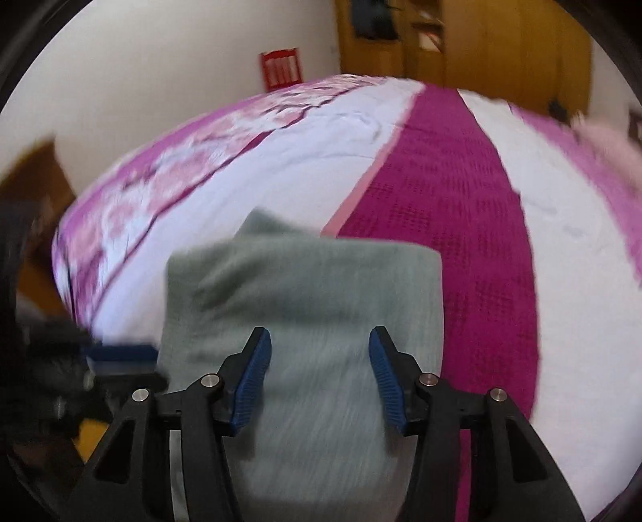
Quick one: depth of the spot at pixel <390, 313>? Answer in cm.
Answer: about 12.8 centimeters
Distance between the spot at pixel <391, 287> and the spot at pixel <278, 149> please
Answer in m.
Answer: about 0.299 meters
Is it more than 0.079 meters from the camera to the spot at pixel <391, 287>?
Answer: yes
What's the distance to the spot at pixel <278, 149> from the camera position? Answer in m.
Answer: about 0.338 meters
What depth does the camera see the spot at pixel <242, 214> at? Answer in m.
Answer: about 0.237 meters
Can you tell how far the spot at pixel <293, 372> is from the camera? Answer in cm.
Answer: about 11.7 centimeters
